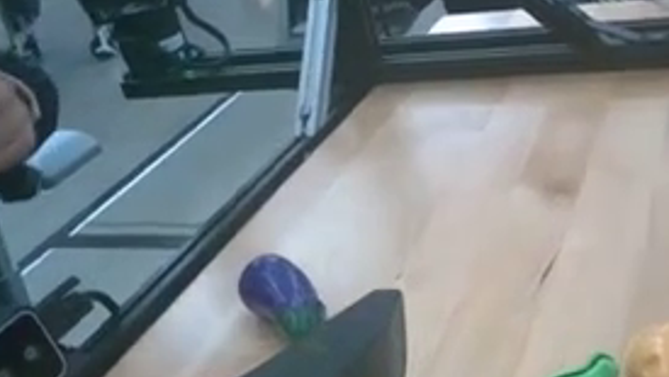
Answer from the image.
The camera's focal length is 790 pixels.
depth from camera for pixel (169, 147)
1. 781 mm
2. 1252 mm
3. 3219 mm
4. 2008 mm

3

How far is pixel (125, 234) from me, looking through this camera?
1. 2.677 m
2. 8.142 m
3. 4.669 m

1

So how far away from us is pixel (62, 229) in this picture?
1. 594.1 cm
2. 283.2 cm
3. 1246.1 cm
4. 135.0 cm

2

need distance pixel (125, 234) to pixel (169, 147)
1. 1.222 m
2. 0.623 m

2

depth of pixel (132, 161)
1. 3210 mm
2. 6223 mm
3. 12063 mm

1

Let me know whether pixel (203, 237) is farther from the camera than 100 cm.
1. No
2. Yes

1

